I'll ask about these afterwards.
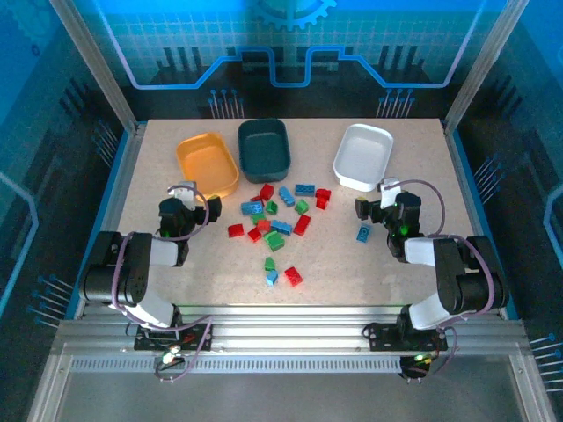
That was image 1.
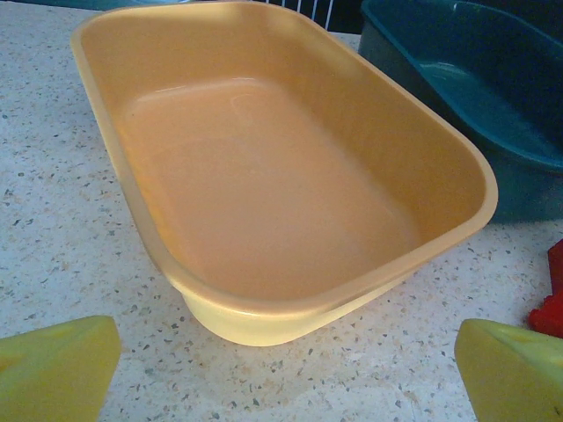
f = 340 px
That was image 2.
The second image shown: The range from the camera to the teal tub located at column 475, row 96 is 341 mm.
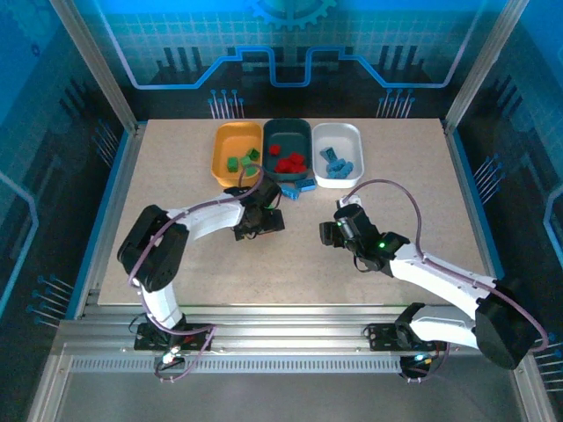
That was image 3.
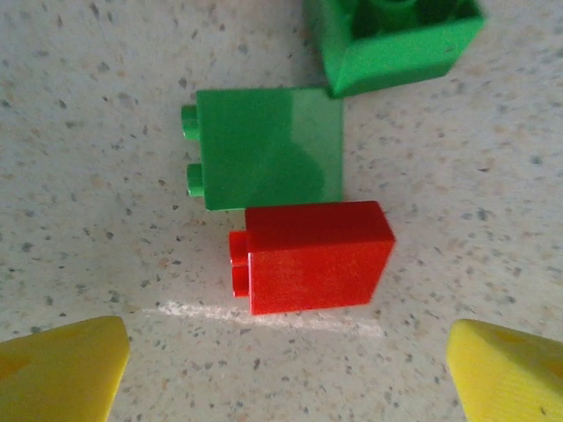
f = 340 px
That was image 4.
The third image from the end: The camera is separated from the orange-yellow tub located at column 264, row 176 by 231 mm.
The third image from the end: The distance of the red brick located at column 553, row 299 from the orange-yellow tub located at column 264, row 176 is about 179 mm.
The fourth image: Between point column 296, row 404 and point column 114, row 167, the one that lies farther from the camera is point column 296, row 404.
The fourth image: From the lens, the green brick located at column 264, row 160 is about 91 mm away.
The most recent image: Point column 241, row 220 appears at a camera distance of 110 mm.
